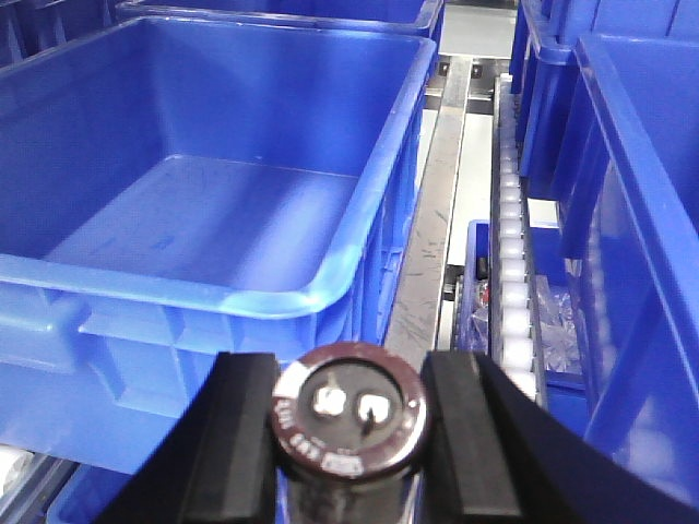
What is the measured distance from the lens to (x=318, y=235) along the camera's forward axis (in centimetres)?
54.3

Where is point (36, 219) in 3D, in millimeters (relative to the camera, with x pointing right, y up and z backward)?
(-273, 22, -477)

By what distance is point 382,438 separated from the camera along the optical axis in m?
0.089

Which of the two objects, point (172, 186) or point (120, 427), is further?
point (172, 186)

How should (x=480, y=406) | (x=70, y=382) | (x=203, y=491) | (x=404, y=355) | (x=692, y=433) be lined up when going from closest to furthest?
1. (x=203, y=491)
2. (x=480, y=406)
3. (x=692, y=433)
4. (x=70, y=382)
5. (x=404, y=355)

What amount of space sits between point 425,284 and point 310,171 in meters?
0.250

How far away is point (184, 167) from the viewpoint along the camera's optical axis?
0.645 meters

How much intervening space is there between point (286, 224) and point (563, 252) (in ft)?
0.886

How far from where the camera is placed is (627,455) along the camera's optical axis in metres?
0.286

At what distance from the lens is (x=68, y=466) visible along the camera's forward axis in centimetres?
36.2

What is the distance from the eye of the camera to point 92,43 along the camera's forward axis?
512 mm

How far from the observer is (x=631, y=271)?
30.3cm

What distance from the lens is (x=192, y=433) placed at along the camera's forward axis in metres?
0.087

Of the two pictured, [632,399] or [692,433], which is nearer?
[692,433]

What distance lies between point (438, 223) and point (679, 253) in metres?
0.308

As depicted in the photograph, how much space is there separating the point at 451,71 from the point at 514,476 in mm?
1007

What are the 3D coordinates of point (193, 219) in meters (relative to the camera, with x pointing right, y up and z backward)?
(-0.161, 0.026, -0.562)

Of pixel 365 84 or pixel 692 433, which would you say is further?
pixel 365 84

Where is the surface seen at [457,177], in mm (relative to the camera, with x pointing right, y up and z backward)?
(127, 79, -634)

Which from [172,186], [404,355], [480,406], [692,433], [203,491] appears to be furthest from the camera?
[172,186]

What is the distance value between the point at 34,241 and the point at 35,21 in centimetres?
33.0

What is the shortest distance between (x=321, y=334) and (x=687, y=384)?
15.3 centimetres

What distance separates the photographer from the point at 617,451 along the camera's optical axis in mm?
299
